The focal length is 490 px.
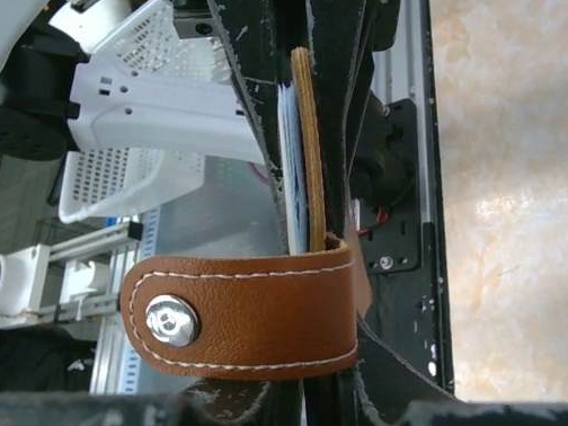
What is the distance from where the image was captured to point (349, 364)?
8.7 centimetres

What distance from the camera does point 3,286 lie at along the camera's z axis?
92.1cm

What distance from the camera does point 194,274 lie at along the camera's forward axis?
8.3 centimetres

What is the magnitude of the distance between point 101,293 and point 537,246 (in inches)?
27.47

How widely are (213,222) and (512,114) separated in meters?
0.427

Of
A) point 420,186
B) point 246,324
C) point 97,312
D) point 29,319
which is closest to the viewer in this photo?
point 246,324

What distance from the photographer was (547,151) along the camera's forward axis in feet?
1.423

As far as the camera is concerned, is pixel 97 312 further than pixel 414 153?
Yes

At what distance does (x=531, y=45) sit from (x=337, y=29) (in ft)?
1.451

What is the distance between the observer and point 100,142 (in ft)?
1.351

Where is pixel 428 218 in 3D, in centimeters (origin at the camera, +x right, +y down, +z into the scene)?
(15.1, 0.5, 49.4)

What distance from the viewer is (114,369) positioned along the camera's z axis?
2.537 feet

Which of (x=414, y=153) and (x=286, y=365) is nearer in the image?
(x=286, y=365)

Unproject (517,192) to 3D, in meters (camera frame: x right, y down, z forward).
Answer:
(0.221, -0.020, 0.441)

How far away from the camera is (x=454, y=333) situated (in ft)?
1.449

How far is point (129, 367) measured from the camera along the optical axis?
748 mm

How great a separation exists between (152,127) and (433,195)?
283mm

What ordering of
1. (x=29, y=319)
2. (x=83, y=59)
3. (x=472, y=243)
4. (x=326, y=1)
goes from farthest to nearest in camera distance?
1. (x=29, y=319)
2. (x=472, y=243)
3. (x=83, y=59)
4. (x=326, y=1)

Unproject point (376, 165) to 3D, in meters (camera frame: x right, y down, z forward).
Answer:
(0.089, -0.045, 0.462)

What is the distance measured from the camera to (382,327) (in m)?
0.489

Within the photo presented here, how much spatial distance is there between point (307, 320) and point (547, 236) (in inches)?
15.80

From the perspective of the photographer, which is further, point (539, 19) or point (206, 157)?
point (206, 157)

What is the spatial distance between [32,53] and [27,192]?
326.7 centimetres
